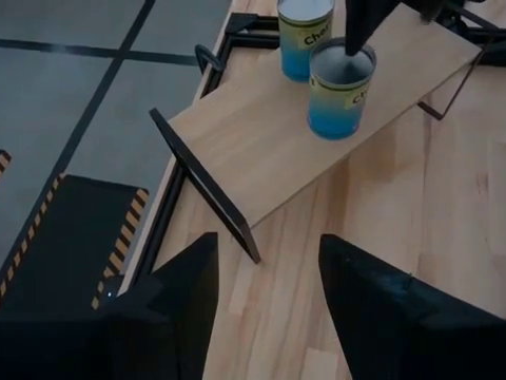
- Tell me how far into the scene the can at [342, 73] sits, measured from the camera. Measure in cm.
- 35.1 centimetres.
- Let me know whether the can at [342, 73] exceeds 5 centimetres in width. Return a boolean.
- True
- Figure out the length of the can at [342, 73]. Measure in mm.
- 98 millimetres.
